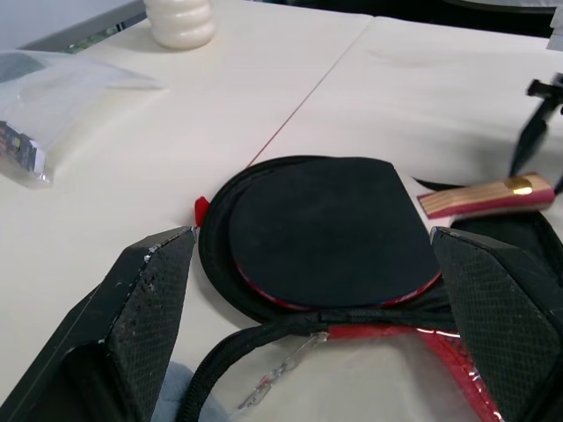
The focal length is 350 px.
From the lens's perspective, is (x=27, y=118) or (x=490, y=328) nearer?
(x=490, y=328)

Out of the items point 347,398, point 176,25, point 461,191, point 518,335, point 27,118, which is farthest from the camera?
point 176,25

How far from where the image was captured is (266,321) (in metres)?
0.22

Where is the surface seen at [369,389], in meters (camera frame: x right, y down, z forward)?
(0.051, 0.100, 0.195)

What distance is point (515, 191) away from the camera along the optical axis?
265mm

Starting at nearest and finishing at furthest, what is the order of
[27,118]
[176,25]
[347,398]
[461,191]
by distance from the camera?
[347,398] < [461,191] < [27,118] < [176,25]

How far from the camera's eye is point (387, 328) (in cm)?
19.7

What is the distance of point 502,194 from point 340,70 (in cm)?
28.3

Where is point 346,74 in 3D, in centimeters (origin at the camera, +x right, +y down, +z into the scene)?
(8.7, -18.7, 45.7)

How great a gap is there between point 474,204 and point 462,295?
0.21m

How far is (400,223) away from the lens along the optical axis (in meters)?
0.27

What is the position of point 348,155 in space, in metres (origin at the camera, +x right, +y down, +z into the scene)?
(0.067, -0.058, 0.340)

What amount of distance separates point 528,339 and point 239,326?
181 millimetres

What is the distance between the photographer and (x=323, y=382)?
0.650ft

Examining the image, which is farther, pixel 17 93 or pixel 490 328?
pixel 17 93

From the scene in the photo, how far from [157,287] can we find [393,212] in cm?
23.1

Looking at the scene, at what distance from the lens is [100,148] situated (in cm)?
35.8

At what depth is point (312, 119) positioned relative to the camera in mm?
384

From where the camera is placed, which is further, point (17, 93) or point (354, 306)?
point (17, 93)

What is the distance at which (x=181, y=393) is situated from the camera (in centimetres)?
18.9

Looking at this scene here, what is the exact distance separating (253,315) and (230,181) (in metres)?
0.13

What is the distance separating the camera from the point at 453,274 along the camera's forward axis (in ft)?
0.29

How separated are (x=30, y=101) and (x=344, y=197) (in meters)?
0.35
